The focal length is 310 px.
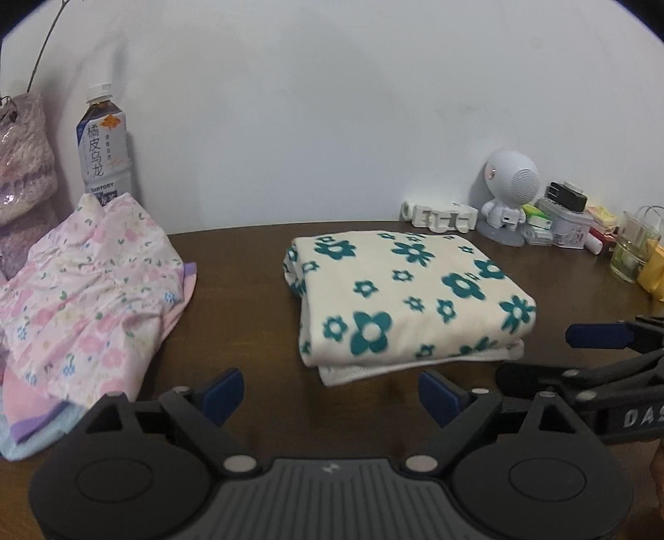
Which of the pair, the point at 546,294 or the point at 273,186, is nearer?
the point at 546,294

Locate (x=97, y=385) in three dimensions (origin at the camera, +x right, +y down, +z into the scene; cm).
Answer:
(-13.1, 4.8, 13.1)

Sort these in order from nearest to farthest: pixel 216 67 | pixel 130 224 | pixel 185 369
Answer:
pixel 185 369 → pixel 130 224 → pixel 216 67

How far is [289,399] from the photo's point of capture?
0.603 ft

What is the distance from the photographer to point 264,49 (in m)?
0.26

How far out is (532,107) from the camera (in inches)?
13.25

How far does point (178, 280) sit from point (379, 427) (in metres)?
0.20

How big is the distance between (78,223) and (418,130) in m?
0.41

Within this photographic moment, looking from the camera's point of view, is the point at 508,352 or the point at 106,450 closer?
the point at 106,450

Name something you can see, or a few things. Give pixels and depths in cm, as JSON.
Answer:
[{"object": "folded floral cloth", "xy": [405, 297], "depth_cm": 18.5}]

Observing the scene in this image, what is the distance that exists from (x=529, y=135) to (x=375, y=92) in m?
0.27

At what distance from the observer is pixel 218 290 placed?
26.9cm

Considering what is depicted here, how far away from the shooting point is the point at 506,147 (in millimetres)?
378

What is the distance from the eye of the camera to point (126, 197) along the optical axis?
0.26m

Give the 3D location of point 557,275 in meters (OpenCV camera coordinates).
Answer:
(0.301, -0.033, 0.333)

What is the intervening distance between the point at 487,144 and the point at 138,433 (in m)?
0.49

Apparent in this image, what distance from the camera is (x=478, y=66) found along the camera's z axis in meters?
0.30

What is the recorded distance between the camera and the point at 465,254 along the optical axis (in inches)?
9.59
